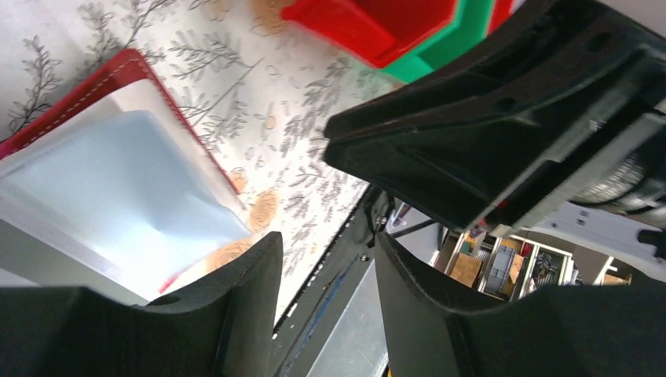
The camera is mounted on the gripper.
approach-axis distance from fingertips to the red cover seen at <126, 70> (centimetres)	4.5
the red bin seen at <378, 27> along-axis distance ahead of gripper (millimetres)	146
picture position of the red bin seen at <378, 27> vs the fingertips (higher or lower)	higher
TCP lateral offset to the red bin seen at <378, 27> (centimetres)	3.1 to the right
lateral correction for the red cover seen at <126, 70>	left
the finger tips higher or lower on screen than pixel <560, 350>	higher
